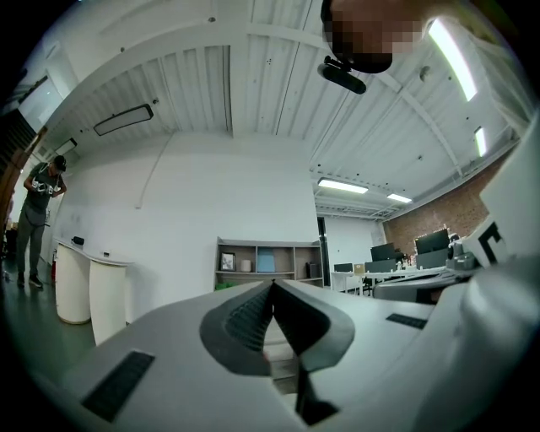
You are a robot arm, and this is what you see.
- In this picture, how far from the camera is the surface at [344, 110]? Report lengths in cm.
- 120.6 cm
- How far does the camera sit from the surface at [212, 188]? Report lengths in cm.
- 121.8 cm
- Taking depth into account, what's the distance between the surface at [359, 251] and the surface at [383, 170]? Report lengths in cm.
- 292.6 cm
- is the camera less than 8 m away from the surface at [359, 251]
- Yes
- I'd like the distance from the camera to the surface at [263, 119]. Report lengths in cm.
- 145.4 cm
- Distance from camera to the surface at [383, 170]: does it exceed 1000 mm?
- Yes
